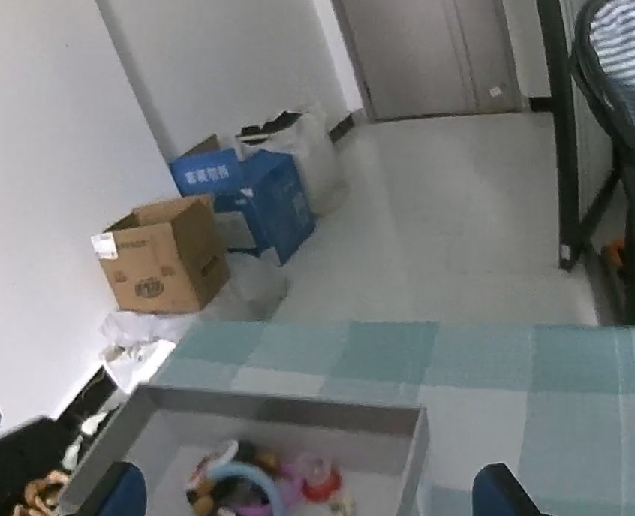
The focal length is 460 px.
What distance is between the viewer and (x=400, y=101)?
2.40 metres

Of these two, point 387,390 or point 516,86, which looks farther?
point 516,86

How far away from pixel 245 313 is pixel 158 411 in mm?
805

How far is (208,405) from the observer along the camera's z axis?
25.5cm

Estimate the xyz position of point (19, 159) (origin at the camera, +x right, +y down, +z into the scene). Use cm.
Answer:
(-67.9, -25.8, 90.0)

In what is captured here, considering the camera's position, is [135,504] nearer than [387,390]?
Yes

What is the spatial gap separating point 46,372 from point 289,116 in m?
1.07

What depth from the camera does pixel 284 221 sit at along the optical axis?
137.9cm

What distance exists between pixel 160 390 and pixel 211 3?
165.0cm

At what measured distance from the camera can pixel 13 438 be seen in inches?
4.68

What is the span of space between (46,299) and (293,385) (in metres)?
0.89

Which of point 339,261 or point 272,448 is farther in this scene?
point 339,261

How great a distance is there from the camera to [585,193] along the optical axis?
97.7 centimetres

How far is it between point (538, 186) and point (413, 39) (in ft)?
3.95

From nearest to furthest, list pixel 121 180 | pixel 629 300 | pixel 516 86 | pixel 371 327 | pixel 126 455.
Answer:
pixel 126 455, pixel 371 327, pixel 629 300, pixel 121 180, pixel 516 86

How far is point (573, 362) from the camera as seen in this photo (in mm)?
264

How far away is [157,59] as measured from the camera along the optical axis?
4.282 feet

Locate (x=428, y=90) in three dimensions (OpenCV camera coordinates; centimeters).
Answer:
(58.0, -90.1, 230.0)

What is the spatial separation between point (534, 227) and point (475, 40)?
1333mm

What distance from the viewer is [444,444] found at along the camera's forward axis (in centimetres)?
24.3

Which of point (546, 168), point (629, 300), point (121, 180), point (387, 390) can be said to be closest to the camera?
point (387, 390)

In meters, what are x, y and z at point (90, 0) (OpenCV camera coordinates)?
(-0.607, -0.744, 1.030)

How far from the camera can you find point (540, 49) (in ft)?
6.30
